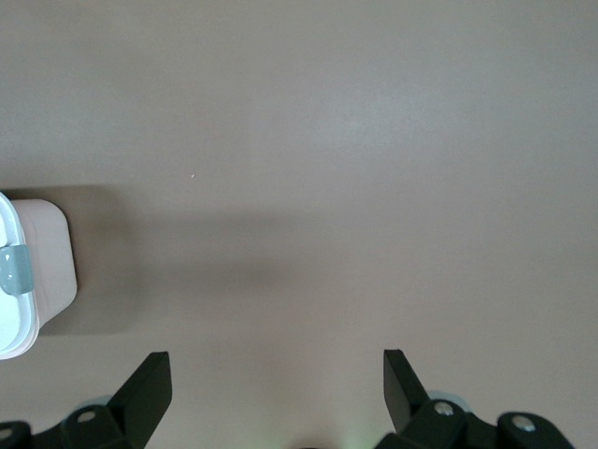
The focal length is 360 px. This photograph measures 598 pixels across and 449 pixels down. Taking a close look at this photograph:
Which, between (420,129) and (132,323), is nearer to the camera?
(420,129)

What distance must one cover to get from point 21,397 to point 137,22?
71.1 centimetres

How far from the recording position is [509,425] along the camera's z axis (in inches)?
3.78

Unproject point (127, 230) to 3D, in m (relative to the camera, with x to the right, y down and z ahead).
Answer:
(-0.298, 0.008, 0.617)

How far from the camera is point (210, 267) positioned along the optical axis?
2.049ft

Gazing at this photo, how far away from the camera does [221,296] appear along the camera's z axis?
0.633 metres

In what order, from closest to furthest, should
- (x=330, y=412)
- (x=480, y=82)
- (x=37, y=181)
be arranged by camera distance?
(x=480, y=82) < (x=37, y=181) < (x=330, y=412)

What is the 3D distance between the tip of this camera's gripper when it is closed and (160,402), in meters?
0.051

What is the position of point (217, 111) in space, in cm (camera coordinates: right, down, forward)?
(-13.4, -18.2, 57.6)

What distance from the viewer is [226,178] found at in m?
0.596

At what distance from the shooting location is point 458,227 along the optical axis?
598 millimetres

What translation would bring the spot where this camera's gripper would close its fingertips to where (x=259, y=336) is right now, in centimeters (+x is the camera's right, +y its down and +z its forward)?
(-6.4, 13.7, 48.1)

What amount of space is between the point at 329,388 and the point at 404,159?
42.8 centimetres

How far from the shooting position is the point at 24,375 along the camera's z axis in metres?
0.676

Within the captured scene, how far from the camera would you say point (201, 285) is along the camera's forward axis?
631 millimetres

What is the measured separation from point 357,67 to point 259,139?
0.189 metres

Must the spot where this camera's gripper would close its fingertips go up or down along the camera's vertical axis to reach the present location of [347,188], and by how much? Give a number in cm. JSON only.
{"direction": "up", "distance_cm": 12.1}

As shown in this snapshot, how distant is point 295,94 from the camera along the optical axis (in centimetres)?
56.8

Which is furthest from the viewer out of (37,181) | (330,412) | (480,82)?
(330,412)

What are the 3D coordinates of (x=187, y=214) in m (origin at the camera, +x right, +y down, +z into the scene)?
(-0.192, -0.019, 0.609)

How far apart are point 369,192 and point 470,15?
303 millimetres

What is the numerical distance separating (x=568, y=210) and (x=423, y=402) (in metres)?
0.626

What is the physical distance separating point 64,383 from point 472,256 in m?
0.779

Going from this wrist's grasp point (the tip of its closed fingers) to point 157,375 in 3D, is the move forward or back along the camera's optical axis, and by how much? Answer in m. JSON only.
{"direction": "back", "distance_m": 0.025}

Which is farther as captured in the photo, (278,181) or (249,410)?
(249,410)

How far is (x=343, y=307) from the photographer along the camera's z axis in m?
0.630
